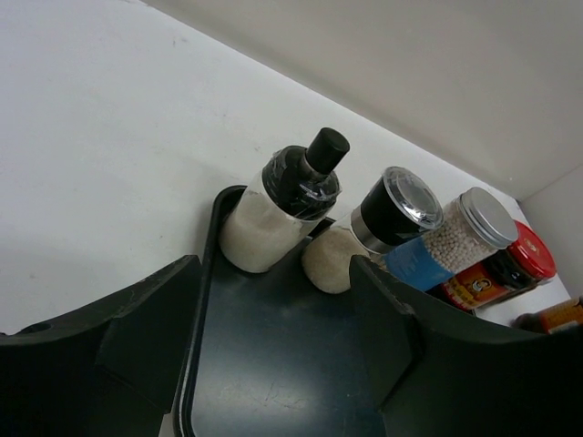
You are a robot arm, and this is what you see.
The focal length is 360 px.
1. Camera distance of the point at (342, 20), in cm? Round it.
About 54 centimetres
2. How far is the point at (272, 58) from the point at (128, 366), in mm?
About 587 millimetres
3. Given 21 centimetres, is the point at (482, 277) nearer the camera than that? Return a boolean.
False
